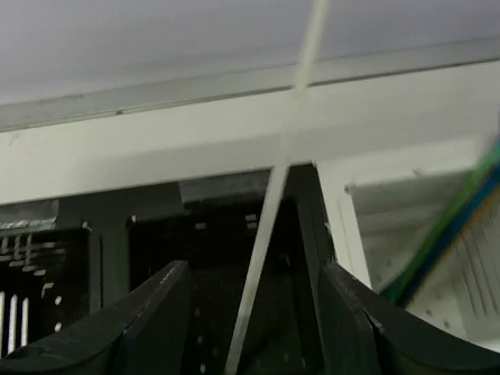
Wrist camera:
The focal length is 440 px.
1. If the white chopstick at (274, 212) were stacked directly on top of the black caddy at (110, 246), which way would the white chopstick at (274, 212) have to shift sideways in the image: left or right?
Left
2. Suppose the black caddy at (110, 246) stays put and the white chopstick at (274, 212) is blown toward it. Would the white chopstick at (274, 212) drift to the right in the photo?
No
